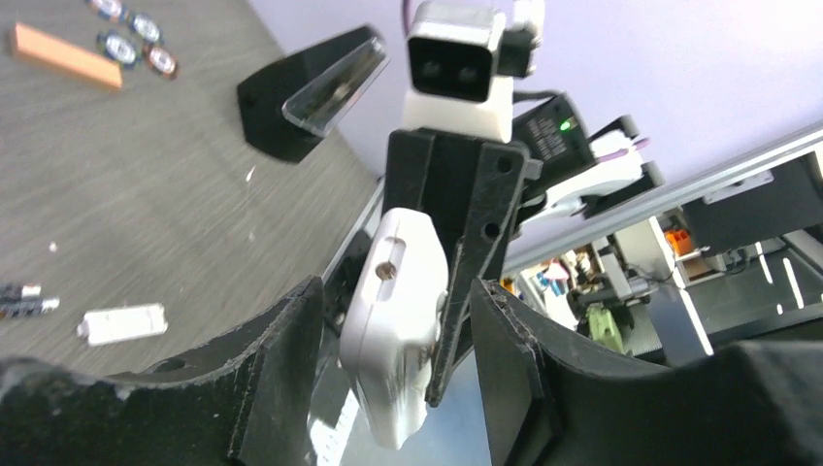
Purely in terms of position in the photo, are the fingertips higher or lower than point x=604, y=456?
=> higher
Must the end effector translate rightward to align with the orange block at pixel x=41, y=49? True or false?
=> false
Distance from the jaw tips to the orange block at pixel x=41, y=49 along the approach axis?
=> 25.5 centimetres
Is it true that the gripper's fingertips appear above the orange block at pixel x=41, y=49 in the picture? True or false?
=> false
